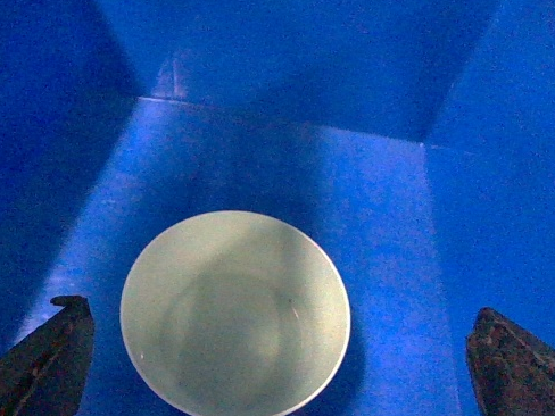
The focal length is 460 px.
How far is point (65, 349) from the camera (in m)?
0.085
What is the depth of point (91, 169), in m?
0.355
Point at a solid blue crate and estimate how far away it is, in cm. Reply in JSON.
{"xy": [266, 34], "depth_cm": 35.0}
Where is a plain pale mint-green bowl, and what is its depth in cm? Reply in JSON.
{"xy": [234, 317], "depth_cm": 27.9}
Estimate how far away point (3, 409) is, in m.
0.069
